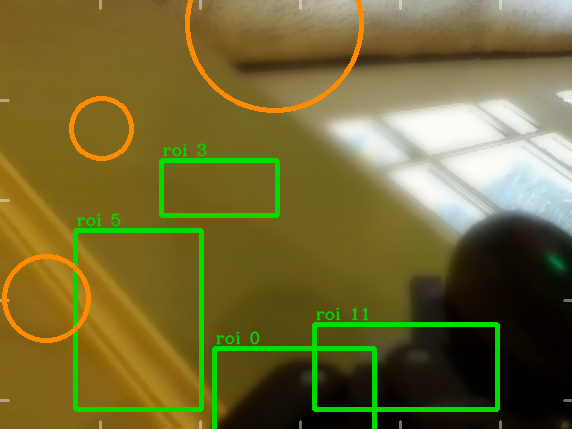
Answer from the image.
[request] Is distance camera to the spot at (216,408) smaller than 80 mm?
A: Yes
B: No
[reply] B
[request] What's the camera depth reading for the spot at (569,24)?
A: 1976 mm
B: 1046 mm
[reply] A
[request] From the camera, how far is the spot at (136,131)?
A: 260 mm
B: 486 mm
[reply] A
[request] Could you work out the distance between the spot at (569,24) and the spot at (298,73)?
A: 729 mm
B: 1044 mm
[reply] B
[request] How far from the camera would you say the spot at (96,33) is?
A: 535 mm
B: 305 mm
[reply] B
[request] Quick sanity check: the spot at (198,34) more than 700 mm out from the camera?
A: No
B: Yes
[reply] B
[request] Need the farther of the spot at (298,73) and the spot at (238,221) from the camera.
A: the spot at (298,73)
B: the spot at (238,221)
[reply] A
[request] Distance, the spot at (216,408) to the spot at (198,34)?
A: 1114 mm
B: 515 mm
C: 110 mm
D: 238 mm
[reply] A
